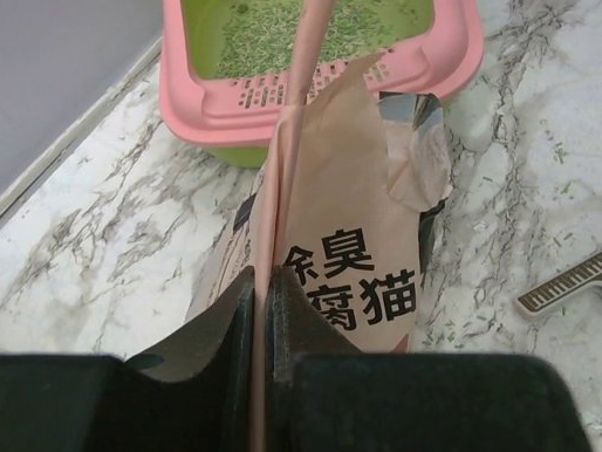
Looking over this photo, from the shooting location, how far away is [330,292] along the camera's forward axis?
0.210 m

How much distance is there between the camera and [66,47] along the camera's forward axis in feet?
1.657

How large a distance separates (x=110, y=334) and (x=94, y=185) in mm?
174

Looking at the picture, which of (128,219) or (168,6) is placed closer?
(168,6)

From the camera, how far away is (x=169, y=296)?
16.06 inches

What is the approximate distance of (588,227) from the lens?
36.1 centimetres

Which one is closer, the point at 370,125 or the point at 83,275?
the point at 370,125

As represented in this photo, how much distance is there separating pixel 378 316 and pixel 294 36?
0.394 meters

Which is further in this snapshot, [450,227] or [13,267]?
[13,267]

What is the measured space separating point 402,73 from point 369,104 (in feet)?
0.606

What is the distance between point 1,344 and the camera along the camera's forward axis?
421 mm

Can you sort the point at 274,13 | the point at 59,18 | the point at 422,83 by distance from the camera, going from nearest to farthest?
1. the point at 422,83
2. the point at 59,18
3. the point at 274,13

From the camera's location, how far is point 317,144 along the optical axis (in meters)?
0.183

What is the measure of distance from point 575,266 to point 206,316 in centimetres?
33.0

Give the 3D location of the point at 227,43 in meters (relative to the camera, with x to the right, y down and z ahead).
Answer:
(-0.088, -0.218, 0.544)

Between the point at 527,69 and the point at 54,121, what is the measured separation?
0.520 m

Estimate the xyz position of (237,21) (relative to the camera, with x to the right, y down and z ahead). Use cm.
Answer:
(-7.9, -25.4, 56.2)

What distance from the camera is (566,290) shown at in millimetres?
331

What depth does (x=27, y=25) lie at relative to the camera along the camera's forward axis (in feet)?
1.515

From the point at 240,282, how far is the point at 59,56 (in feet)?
1.653

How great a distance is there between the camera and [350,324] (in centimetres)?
21.6

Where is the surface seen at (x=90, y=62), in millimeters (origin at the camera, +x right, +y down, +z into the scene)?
(-253, -196, 538)

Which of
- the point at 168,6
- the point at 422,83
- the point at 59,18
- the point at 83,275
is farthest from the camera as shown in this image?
the point at 59,18
